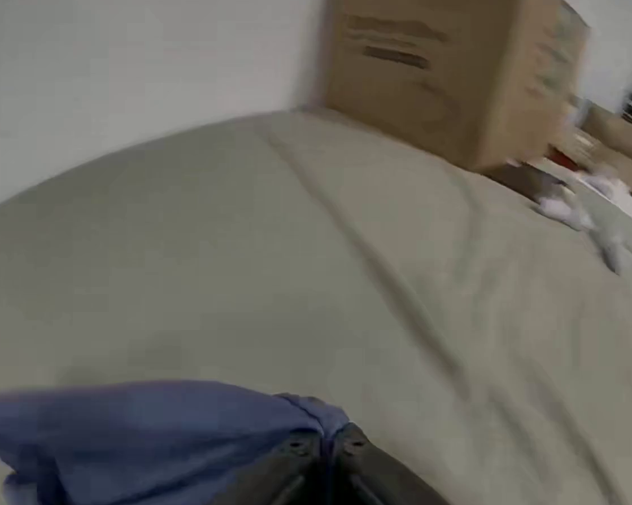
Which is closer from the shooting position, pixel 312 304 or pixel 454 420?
pixel 454 420

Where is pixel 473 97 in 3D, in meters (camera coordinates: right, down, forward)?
(0.325, -0.340, 0.585)

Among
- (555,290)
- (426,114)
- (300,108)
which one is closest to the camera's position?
(555,290)

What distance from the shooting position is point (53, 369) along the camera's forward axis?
24.3 cm

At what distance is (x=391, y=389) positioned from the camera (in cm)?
24.8

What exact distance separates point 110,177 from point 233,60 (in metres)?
0.464

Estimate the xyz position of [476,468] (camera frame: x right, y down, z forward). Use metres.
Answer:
(0.125, 0.164, 0.189)

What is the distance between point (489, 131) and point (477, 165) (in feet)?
0.271

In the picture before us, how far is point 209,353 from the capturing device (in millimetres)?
273

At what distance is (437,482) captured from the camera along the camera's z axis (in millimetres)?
184

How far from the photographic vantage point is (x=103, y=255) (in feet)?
1.257

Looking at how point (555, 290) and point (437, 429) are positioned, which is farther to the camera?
point (555, 290)

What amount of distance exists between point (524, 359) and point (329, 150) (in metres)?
0.547

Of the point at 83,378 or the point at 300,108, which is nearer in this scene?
the point at 83,378

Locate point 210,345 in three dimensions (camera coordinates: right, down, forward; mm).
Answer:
(-99, 84, 279)

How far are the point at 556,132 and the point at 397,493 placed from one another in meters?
1.139

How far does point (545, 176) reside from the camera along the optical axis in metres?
0.710

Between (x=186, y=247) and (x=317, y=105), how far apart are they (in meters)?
0.815

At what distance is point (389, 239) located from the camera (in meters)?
0.416

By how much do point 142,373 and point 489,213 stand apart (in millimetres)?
549

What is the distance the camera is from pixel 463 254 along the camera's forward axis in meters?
0.402

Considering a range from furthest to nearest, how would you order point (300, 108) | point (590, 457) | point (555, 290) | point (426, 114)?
point (300, 108)
point (426, 114)
point (555, 290)
point (590, 457)

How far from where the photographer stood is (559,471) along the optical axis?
0.577 ft
